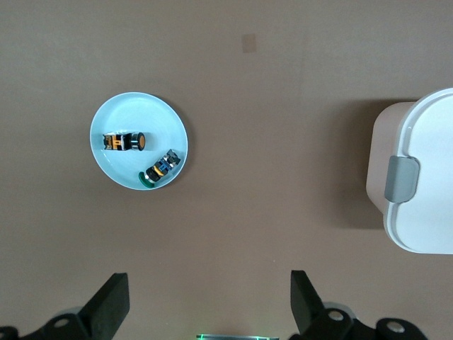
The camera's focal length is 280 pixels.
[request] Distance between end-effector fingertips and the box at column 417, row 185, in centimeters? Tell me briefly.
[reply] Straight-line range from the fingertips to the box: 33.7 cm.
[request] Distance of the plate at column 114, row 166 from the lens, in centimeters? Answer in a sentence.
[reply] Judging by eye, the plate is 54.3 cm from the camera.
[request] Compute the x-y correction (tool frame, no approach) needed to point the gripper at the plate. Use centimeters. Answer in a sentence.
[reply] To center the plate on the tool axis, the gripper moves 21.8 cm to the left and 4.1 cm up.
